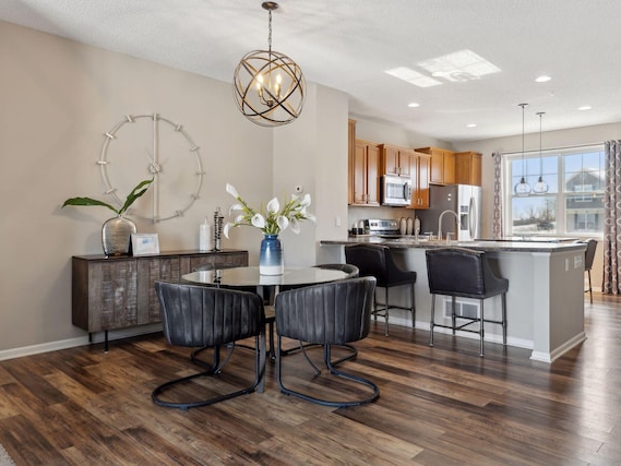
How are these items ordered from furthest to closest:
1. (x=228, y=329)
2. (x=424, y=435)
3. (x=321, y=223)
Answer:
(x=321, y=223), (x=228, y=329), (x=424, y=435)

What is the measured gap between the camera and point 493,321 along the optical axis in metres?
4.08

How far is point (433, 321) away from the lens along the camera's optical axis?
4228 mm

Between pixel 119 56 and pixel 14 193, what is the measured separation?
1588 mm

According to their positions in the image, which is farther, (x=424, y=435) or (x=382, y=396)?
(x=382, y=396)

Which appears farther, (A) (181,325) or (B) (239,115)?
(B) (239,115)

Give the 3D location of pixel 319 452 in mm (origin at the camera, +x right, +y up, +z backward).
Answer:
(41, -1028, -2170)

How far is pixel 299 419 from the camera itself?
8.30ft

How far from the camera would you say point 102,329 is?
153 inches

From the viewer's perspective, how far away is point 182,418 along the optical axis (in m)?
2.55

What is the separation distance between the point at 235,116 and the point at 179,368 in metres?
2.97

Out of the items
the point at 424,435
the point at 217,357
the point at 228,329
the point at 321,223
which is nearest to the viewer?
the point at 424,435

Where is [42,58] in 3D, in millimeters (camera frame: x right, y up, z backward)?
(-2260, 1471, -3947)

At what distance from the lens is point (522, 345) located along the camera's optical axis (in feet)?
13.1

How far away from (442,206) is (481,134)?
1583mm

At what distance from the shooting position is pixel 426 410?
2.63 metres

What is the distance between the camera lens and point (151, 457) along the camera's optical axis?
2.13 m

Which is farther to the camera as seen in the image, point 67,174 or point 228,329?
point 67,174

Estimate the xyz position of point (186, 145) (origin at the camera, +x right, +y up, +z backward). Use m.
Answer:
(-1.30, 0.91, -4.88)

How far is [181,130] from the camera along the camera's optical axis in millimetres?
4829

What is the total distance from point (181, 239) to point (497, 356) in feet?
10.5

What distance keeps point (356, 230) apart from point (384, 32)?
11.3ft

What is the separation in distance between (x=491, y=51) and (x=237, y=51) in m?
2.35
